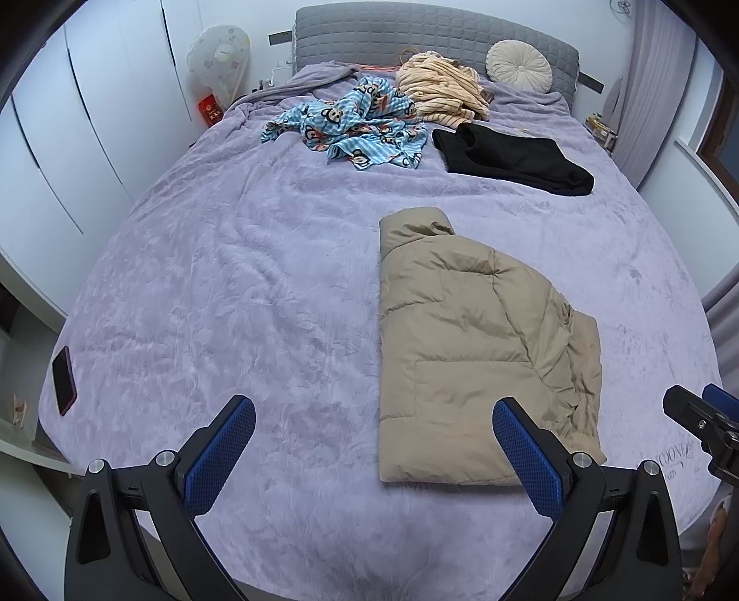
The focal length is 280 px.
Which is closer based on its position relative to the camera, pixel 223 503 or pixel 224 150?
pixel 223 503

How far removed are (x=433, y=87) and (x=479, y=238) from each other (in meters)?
0.742

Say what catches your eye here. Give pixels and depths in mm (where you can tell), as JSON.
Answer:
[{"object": "phone", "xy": [63, 381]}, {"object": "beige puffer jacket", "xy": [466, 342], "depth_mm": 303}, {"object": "folded black garment", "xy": [512, 155], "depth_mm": 664}, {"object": "cream striped garment", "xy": [439, 90], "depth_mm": 782}, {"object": "round cushion", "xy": [518, 65]}, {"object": "purple bedspread", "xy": [258, 295], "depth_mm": 454}]

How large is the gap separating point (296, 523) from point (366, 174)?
26.52 inches

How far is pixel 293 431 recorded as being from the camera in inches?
13.45

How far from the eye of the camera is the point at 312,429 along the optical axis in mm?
345

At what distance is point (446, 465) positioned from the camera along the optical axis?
0.248 metres

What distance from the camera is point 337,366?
1.301 ft

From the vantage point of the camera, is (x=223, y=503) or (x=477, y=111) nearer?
(x=223, y=503)

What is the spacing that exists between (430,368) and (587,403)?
0.827 ft

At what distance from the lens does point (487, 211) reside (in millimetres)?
573

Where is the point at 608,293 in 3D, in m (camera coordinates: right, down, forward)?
(0.509, -0.049, 0.458)

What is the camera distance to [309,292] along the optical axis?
1.498 ft

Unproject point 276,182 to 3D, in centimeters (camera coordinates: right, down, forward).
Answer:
(-23.8, -33.3, 63.0)

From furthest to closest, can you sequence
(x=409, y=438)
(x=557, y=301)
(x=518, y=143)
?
(x=518, y=143), (x=557, y=301), (x=409, y=438)

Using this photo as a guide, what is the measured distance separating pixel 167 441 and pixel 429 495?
378 millimetres

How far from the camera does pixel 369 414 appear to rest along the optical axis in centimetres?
36.1

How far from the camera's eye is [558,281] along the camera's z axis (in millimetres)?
477
